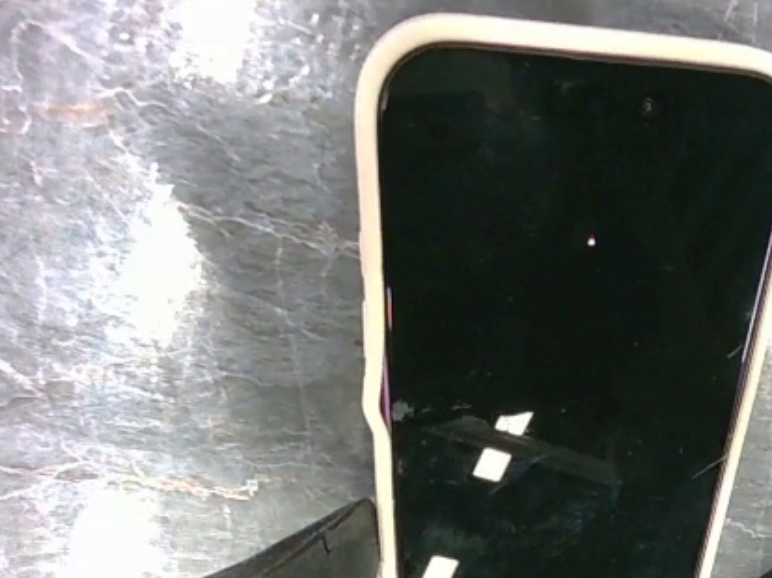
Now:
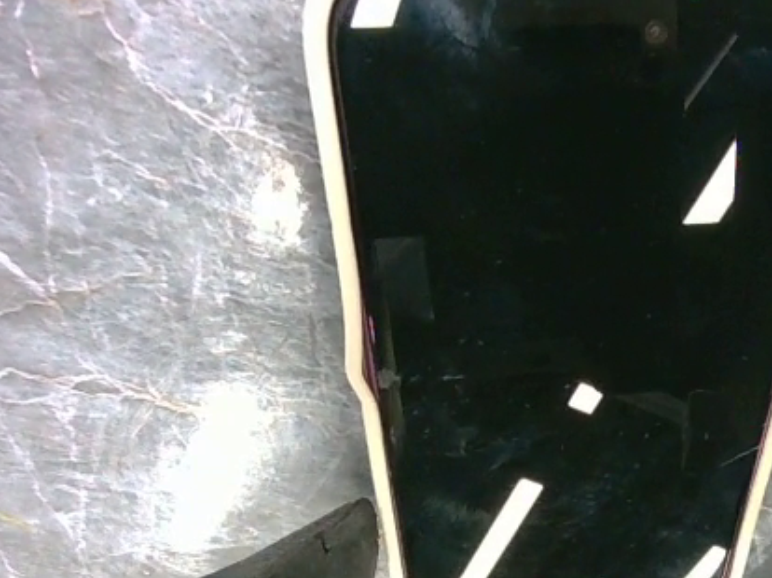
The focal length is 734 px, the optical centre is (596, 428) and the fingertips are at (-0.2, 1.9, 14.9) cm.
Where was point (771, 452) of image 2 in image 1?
[734, 461]
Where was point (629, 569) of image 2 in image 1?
out of view
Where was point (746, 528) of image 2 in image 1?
[714, 536]
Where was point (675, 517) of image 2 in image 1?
[652, 529]
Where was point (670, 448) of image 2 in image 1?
[649, 464]
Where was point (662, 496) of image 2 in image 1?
[641, 510]
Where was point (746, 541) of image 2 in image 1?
[713, 549]
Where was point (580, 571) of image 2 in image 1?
out of view
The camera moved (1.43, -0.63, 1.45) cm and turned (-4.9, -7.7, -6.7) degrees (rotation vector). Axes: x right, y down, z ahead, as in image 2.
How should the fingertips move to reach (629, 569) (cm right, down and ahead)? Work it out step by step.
Same point in image 1: out of view, so can't triangulate
Depth by eye ~ 15.8 cm
Right of the camera = (x - centre x) * depth / focal length = (629 - 596) * 15.8 / 734 = 0.7 cm
Down from the camera = (y - centre y) * depth / focal length = (569 - 428) * 15.8 / 734 = 3.0 cm
From the fingertips = (right, down, depth) - fingertips = (0.7, 3.0, 15.8) - (-0.2, 1.9, 14.9) = (0.9, 1.1, 0.9) cm
Would the fingertips close on that exact spot? maybe
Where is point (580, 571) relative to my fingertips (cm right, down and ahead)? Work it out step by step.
Same point in image 1: out of view, so can't triangulate
Depth by eye ~ 15.7 cm
Right of the camera = (x - centre x) * depth / focal length = (580 - 596) * 15.7 / 734 = -0.3 cm
Down from the camera = (y - centre y) * depth / focal length = (571 - 428) * 15.7 / 734 = 3.1 cm
From the fingertips = (right, down, depth) - fingertips = (-0.3, 3.1, 15.7) - (-0.2, 1.9, 14.9) = (-0.1, 1.2, 0.8) cm
Would the fingertips close on that exact spot? maybe
